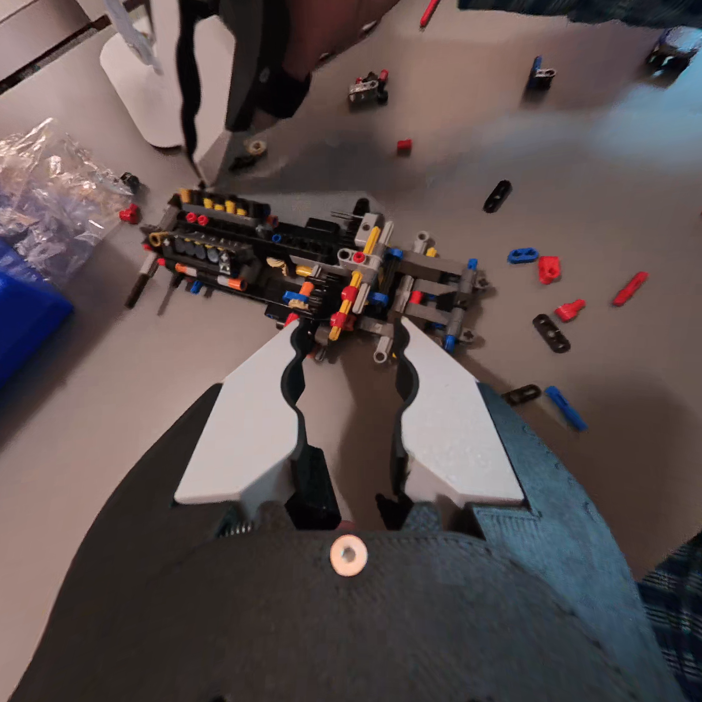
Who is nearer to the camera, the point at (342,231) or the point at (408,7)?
The point at (342,231).
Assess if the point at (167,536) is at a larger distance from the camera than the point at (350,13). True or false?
False.
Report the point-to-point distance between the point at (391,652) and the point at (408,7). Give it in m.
0.384 meters.
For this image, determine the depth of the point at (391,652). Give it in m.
0.040 meters.
